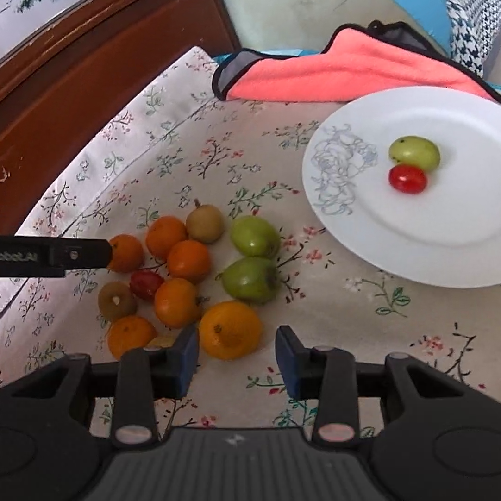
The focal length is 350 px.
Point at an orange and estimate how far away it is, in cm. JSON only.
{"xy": [231, 330], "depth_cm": 18.1}
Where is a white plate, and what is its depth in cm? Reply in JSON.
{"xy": [471, 219], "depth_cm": 18.5}
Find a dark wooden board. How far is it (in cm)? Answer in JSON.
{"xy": [77, 80], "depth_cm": 32.7}
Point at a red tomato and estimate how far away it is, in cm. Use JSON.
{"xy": [407, 178], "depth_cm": 20.2}
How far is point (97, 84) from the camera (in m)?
0.347
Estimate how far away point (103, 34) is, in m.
0.321
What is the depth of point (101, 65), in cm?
33.9
